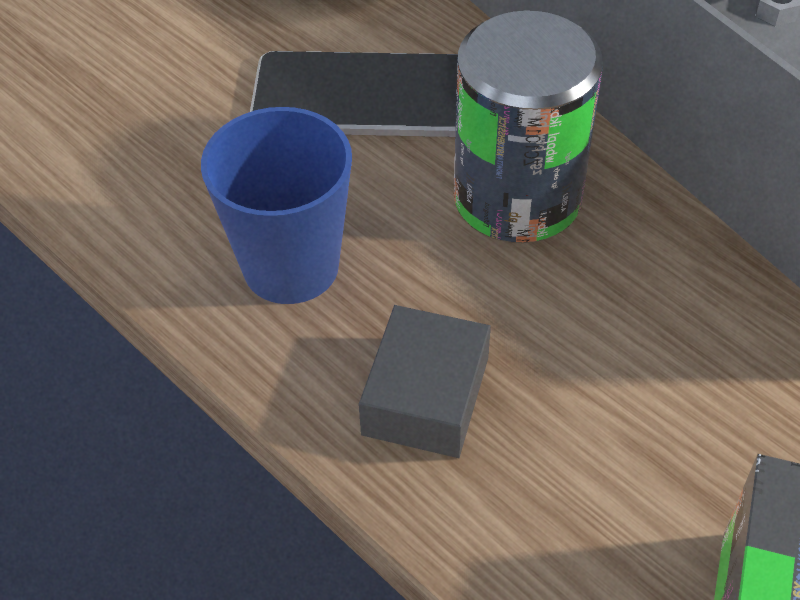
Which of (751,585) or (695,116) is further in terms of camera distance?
(695,116)

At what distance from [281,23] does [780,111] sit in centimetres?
34.5

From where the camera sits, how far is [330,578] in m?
1.394

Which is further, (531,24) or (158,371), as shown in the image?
(158,371)

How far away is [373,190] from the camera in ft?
2.320

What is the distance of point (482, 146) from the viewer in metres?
0.628

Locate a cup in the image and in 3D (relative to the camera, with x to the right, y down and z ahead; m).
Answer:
(277, 179), at (-0.067, -0.066, 0.658)

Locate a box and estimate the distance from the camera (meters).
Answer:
(425,381), 0.587 meters

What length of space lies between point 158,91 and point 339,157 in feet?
0.635

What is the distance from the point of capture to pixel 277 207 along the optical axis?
671mm

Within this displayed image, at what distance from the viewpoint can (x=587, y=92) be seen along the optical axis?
0.602 meters

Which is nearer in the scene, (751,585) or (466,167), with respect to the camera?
(751,585)

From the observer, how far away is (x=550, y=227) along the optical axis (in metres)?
0.670

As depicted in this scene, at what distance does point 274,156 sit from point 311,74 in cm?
12.8

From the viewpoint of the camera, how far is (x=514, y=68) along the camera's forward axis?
0.607 m

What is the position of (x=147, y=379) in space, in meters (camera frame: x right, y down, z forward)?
(-0.328, 0.103, 1.568)

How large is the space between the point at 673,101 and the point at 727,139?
4.2 centimetres

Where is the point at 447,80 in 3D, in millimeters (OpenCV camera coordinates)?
(30, -137, 752)

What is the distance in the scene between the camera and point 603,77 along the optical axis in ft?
2.370
